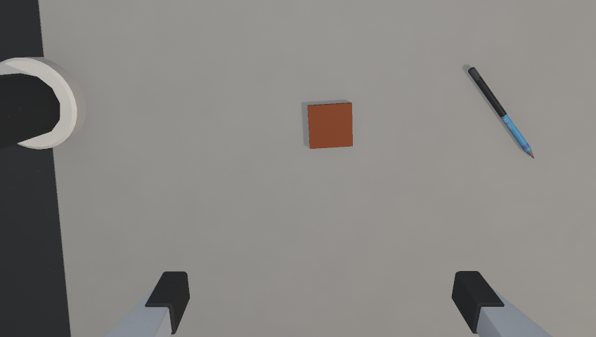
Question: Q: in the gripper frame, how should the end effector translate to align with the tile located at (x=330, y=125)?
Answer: right by 2.6 cm / up by 0.6 cm

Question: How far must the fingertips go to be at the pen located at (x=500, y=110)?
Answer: 32.7 cm

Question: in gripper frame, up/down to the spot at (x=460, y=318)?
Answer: down by 24.2 cm

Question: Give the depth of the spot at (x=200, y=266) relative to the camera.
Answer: 44.2 cm

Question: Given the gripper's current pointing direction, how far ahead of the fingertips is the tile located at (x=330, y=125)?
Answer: 25.7 cm

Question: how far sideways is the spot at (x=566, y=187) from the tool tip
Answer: right by 29.3 cm

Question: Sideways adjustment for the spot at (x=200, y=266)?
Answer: left by 12.3 cm

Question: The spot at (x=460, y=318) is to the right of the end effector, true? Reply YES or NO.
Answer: YES

